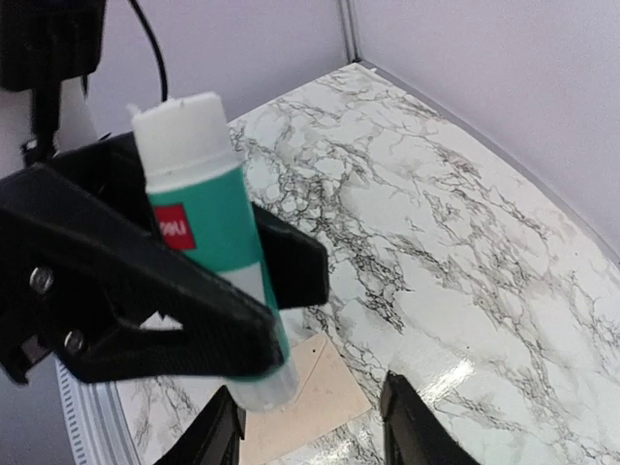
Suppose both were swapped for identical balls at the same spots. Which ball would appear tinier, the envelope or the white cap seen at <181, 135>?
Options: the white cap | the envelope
the envelope
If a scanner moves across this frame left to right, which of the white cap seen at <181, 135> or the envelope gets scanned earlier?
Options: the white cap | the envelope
the white cap
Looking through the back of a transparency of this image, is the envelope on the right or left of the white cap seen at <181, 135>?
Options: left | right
left
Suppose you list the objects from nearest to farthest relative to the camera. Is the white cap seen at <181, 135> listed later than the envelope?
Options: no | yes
no
